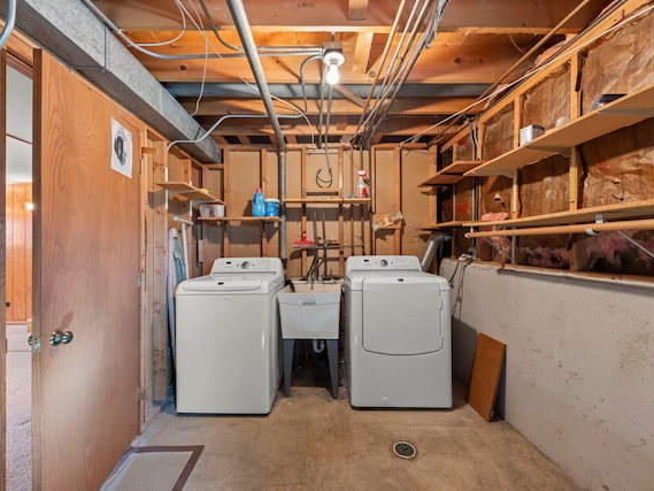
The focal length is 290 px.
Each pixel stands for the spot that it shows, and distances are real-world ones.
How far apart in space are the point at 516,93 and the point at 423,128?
0.97m

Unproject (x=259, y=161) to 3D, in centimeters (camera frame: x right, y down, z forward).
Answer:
(-76, -93, 318)

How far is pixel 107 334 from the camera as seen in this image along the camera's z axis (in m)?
1.49

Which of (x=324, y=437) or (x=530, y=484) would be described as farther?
(x=324, y=437)

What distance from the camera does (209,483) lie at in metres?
1.52

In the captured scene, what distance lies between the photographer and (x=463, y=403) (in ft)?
7.48

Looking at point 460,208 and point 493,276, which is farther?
point 460,208

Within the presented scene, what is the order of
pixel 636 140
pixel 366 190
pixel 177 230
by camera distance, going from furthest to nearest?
pixel 366 190
pixel 177 230
pixel 636 140

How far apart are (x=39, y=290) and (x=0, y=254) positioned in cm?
20

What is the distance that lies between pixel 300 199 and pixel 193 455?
85.7 inches

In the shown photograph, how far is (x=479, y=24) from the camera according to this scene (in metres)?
1.54

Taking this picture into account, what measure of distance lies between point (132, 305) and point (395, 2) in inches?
88.8

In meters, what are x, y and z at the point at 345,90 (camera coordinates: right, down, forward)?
(0.12, -1.11, 2.09)

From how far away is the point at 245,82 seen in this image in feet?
6.36

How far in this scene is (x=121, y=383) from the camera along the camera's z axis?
1.63 m

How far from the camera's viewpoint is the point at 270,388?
2118mm

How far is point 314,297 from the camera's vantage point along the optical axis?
2226 millimetres

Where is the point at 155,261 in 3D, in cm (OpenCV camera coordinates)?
(-130, 12, 215)

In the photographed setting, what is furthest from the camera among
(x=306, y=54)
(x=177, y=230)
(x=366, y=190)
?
(x=366, y=190)

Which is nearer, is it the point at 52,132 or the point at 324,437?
the point at 52,132

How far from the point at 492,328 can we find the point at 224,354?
195 centimetres

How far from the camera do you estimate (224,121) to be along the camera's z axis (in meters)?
2.71

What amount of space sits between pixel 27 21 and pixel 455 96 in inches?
98.0
